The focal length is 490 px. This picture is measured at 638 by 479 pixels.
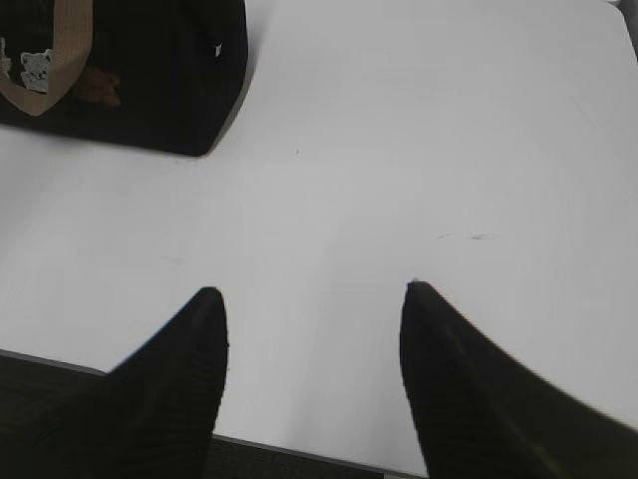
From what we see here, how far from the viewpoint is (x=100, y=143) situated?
1.533ft

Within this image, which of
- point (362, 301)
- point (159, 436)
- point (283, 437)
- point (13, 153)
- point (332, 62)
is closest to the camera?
point (159, 436)

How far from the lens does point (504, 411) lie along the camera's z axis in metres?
0.07

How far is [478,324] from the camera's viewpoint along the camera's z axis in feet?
1.20

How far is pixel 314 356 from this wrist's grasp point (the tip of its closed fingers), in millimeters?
238

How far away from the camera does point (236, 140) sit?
0.47 meters

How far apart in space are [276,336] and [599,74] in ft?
1.50

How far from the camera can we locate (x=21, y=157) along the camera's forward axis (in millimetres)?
455

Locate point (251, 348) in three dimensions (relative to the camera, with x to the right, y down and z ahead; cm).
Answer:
(-5.0, 9.1, 35.1)

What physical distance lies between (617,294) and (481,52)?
1.018ft

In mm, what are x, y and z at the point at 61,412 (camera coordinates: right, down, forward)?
(-37, 27, 70)

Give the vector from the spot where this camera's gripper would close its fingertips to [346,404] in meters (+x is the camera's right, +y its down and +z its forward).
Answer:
(0.018, 0.097, 0.208)

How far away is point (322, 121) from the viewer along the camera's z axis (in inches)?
19.33

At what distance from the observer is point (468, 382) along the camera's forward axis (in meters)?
0.08

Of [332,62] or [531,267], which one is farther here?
[332,62]

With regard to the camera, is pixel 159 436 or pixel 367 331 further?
pixel 367 331

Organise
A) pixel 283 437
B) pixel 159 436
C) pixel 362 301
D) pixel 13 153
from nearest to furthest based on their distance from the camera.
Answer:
pixel 159 436, pixel 283 437, pixel 362 301, pixel 13 153

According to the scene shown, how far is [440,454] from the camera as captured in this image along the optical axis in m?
0.09

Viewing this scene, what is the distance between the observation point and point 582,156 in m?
0.47

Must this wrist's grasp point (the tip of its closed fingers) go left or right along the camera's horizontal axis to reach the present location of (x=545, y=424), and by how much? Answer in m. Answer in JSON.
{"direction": "right", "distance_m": 0.031}

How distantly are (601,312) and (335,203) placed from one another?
0.736 feet

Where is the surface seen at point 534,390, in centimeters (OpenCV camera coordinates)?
(3.3, 2.6, 7.6)

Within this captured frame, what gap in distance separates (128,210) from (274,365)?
189mm

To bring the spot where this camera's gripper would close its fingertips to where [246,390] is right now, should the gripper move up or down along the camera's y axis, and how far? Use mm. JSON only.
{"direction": "down", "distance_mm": 89}

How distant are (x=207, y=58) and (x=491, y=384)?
16.25 inches

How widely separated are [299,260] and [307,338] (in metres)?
0.07

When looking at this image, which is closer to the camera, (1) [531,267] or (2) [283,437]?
(2) [283,437]
